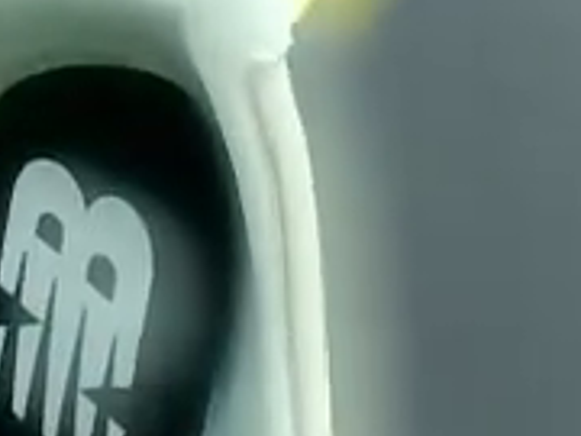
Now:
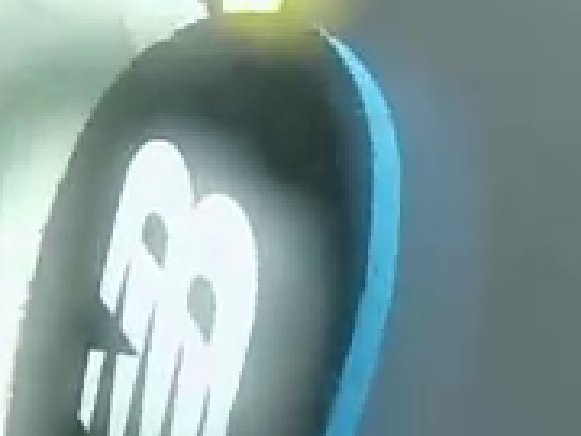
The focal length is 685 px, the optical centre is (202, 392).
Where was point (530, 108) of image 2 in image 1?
[546, 136]
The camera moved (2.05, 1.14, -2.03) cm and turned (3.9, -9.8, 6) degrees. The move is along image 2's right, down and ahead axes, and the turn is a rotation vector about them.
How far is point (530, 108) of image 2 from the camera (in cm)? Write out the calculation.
Same point in image 1: (546, 136)
Lens distortion: too large to triangulate
Estimated depth ≈ 17.8 cm
